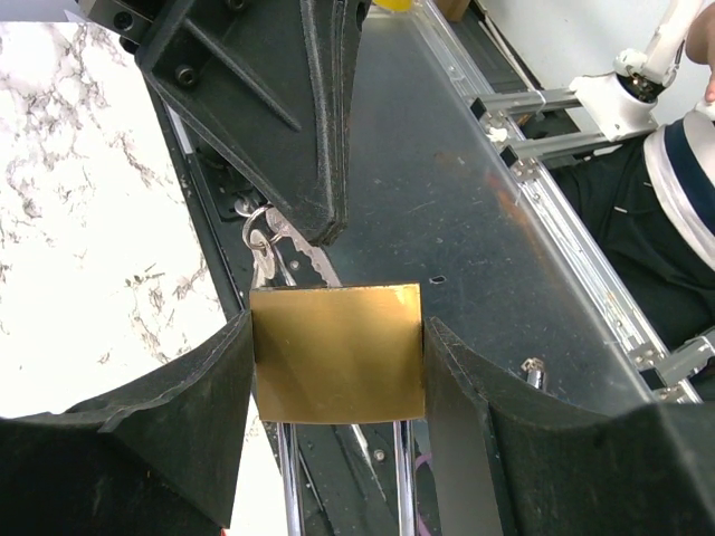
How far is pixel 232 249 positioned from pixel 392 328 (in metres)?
0.424

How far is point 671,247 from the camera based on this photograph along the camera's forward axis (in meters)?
0.788

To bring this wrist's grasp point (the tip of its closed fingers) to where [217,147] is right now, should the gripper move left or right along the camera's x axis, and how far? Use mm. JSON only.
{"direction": "left", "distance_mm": 41}

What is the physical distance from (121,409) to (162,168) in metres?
0.539

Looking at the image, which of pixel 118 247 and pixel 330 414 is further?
pixel 118 247

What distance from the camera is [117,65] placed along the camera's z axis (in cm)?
59.2

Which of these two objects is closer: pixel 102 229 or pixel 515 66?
pixel 102 229

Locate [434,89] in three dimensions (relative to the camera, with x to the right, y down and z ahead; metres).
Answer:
(0.133, -0.332, 0.788)

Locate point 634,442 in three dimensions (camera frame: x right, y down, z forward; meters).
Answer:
(0.025, 0.015, 0.039)

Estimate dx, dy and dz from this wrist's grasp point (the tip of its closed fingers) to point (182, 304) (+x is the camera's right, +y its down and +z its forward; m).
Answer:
(-0.189, 0.015, 0.331)

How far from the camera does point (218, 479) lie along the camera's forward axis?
0.100 meters

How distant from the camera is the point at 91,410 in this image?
71mm

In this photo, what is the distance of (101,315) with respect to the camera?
0.448 m

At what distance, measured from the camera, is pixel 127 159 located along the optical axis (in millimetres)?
535

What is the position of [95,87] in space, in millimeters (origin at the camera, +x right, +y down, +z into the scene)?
(-346, -243, 566)

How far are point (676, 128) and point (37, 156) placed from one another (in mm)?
1015

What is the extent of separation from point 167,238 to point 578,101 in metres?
0.834

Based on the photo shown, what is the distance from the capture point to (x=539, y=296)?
65.2 centimetres

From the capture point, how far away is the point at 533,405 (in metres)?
0.075

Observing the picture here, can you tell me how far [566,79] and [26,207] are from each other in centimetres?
245.1

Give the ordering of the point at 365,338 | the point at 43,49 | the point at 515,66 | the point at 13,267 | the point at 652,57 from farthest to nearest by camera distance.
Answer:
1. the point at 515,66
2. the point at 652,57
3. the point at 43,49
4. the point at 13,267
5. the point at 365,338

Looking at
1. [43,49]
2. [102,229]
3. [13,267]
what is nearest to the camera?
[13,267]

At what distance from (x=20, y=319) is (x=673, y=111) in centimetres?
211.8

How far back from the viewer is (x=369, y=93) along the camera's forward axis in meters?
0.727

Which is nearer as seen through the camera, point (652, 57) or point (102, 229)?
point (102, 229)

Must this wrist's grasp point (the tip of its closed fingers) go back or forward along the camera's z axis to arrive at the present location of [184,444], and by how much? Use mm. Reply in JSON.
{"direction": "back", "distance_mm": 68}

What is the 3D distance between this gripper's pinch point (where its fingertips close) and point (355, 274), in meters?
0.418
